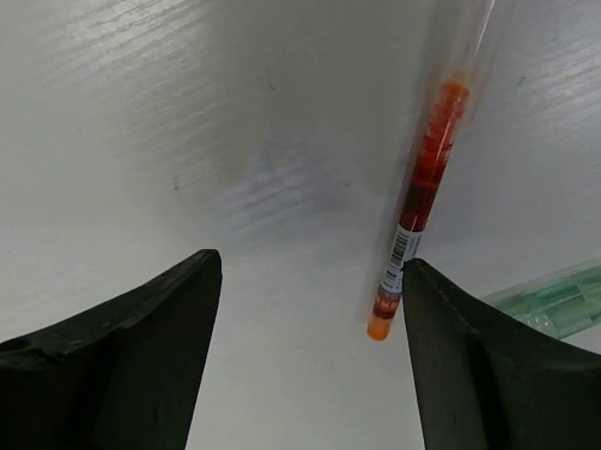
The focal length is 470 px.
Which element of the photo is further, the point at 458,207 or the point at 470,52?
the point at 458,207

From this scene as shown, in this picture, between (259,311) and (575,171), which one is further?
(259,311)

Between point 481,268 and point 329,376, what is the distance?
89 millimetres

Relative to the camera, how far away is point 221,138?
0.16 meters

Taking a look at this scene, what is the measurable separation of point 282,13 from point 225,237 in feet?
0.27

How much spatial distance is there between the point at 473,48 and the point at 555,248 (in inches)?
3.52

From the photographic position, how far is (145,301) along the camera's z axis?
10.2 centimetres

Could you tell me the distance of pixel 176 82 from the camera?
145 millimetres

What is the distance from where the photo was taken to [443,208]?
170 millimetres

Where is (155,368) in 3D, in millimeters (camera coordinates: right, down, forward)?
(-29, 29, 97)

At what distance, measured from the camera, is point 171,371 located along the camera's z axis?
10.6cm

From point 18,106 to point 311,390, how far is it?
17.1cm

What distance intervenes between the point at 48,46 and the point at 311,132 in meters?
0.08

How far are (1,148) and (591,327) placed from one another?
0.24 m

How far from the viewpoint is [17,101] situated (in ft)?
0.49

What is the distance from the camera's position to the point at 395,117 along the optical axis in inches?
5.91

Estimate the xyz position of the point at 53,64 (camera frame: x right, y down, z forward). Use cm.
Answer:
(-7.4, -4.8, 14.3)

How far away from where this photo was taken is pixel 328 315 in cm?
20.2

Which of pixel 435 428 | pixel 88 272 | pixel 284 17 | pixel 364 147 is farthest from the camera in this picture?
pixel 88 272

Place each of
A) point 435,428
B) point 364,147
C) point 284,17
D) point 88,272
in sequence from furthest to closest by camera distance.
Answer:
point 88,272 > point 364,147 > point 284,17 > point 435,428

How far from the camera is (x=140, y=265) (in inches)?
7.39

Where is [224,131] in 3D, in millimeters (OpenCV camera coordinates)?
(-24, -30, 154)
